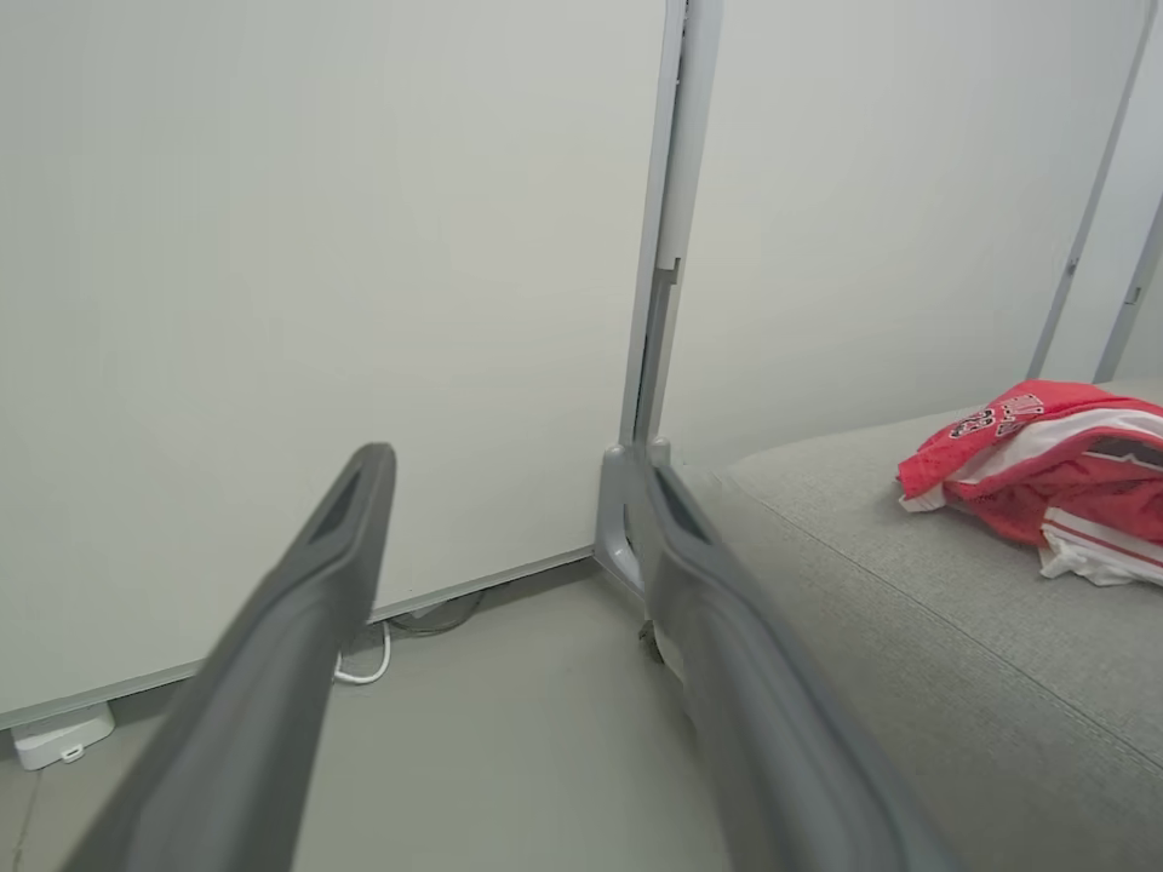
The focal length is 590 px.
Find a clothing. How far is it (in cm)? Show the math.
Location: (1155, 504)
Edges: (1092, 580), (1119, 396)
Size in the image = √((1119 - 1092)² + (580 - 396)²) = 186 px
True size ≈ 12.6 cm
Depth = focal length · true size / size in the image = 590 · 12.6 / 186 = 40.0 cm
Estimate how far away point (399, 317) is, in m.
0.640
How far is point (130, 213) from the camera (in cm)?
49.6
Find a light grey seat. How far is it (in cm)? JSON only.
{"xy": [1080, 710], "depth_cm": 32.8}
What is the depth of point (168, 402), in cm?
56.4
